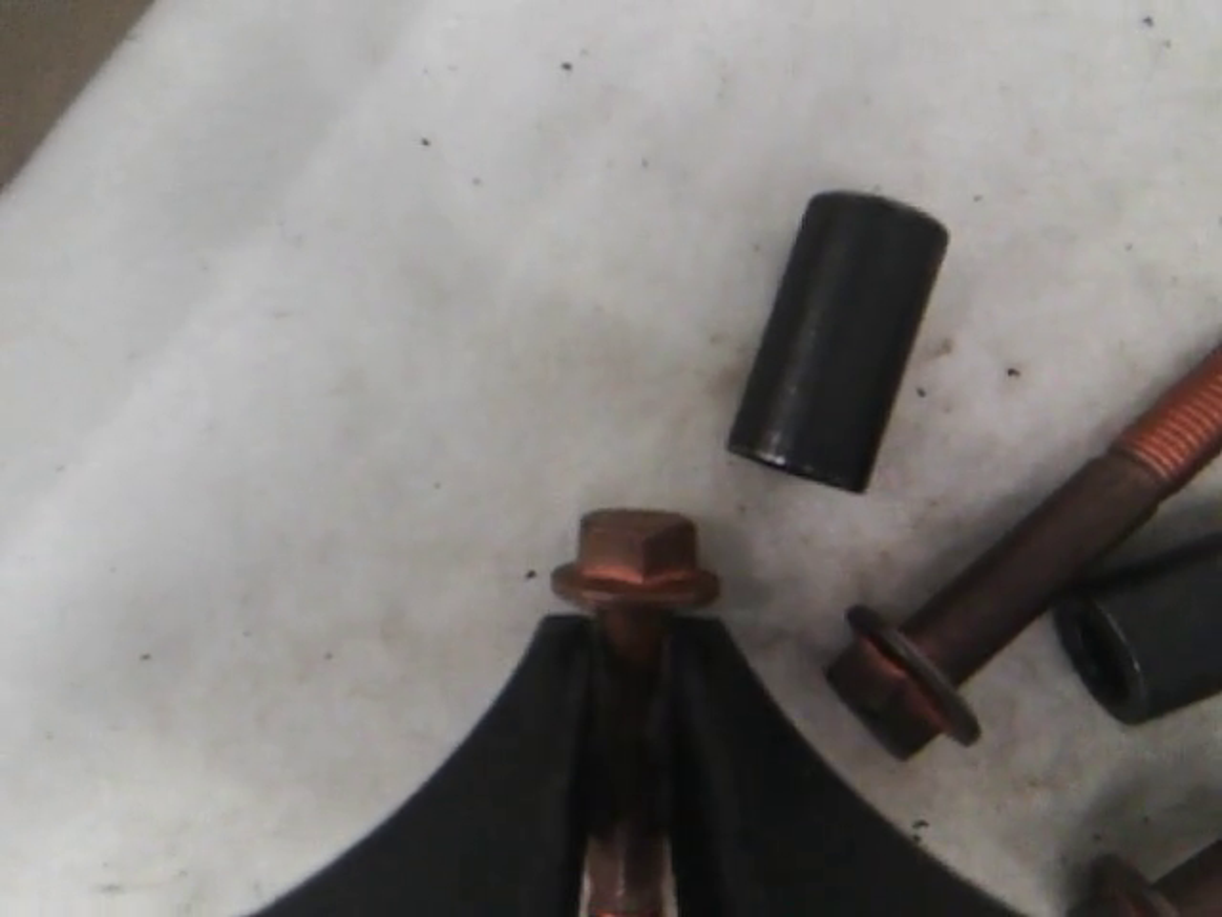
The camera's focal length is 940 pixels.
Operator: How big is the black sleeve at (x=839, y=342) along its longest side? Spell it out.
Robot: Four centimetres.
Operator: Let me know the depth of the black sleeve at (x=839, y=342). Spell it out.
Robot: Twelve centimetres.
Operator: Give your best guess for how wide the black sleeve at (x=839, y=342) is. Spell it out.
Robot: Two centimetres.
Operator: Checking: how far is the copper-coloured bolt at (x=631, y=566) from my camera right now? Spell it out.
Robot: Twelve centimetres.
